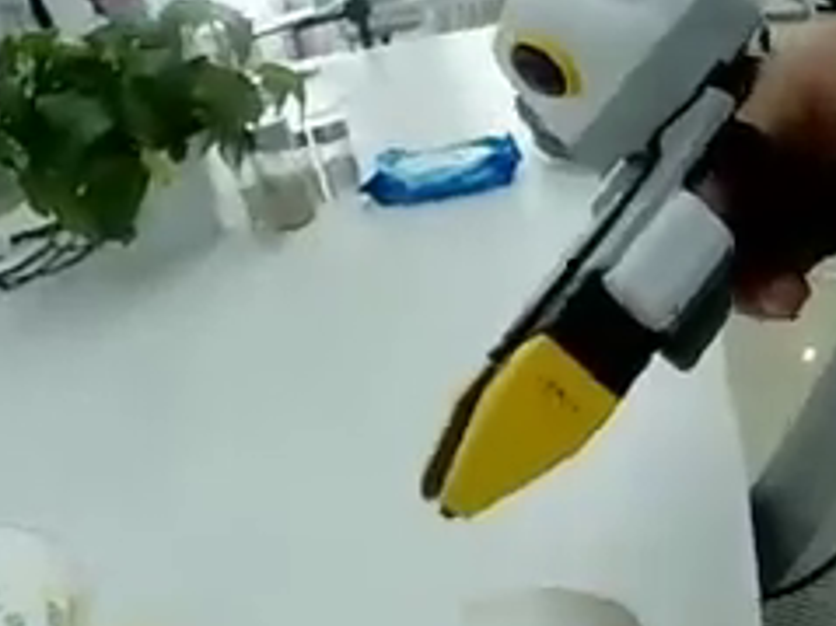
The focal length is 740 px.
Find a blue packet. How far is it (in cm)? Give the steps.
Location: (470, 166)
Edge pixels: (360, 182), (520, 161)
Size in the image = √((520 − 360)² + (182 − 161)²) = 161 px
Actual size ≈ 17.8 cm
Distance from the camera = focal length × actual size ÷ size in the image = 740 × 17.8 ÷ 161 = 81.8 cm
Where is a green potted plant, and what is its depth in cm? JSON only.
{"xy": [89, 120], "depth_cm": 68.4}
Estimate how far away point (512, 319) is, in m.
0.545
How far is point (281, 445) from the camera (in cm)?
47.7
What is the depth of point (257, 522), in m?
0.416
